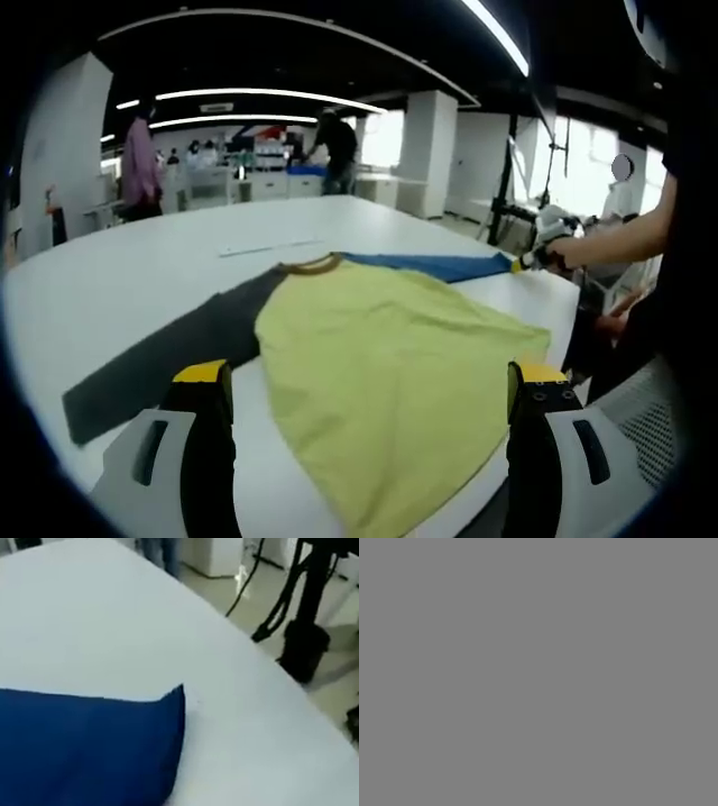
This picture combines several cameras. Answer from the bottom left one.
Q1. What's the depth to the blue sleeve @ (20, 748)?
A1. approx. 14.3 centimeters

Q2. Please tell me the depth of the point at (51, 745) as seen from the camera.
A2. approx. 14.8 centimeters

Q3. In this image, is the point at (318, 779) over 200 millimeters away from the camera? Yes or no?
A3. no

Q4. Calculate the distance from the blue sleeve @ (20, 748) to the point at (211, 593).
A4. approx. 240.2 centimeters

